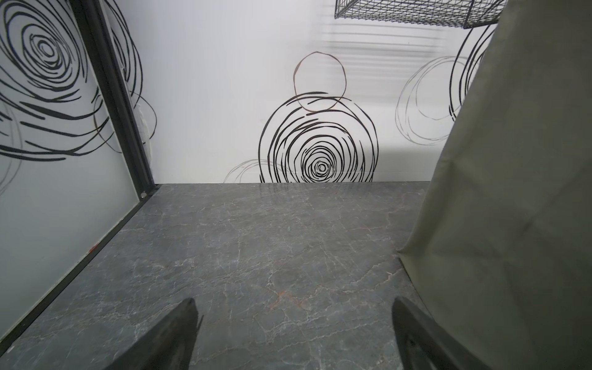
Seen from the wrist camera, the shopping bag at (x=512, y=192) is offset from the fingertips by 17.5 centimeters to the right.
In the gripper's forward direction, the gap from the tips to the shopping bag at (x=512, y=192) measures 8.3 centimeters.
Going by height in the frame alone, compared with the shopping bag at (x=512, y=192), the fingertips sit lower.
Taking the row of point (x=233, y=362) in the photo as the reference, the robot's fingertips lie above it.
